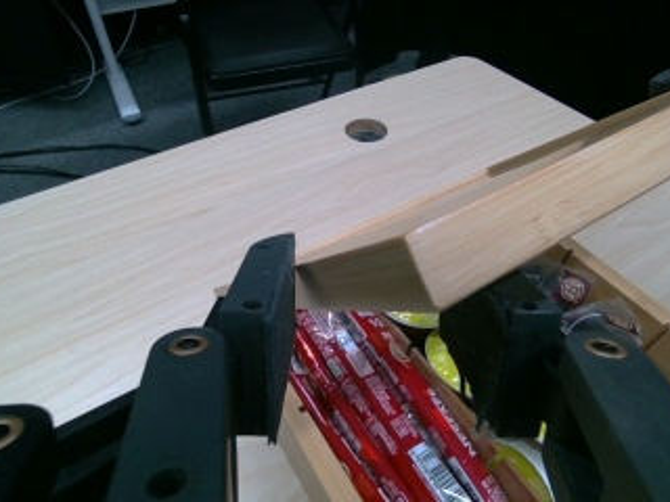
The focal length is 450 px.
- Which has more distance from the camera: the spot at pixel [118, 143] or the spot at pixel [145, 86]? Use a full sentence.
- Out of the spot at pixel [145, 86] and the spot at pixel [118, 143], the one further from the camera is the spot at pixel [145, 86].
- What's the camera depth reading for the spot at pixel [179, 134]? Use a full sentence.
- The camera sees the spot at pixel [179, 134] at a depth of 1.59 m.
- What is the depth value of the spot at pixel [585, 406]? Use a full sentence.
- The depth of the spot at pixel [585, 406] is 0.06 m.
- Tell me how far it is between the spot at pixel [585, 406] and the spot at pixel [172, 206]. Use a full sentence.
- A string stretched from the spot at pixel [585, 406] to the spot at pixel [172, 206] would measure 0.43 m.
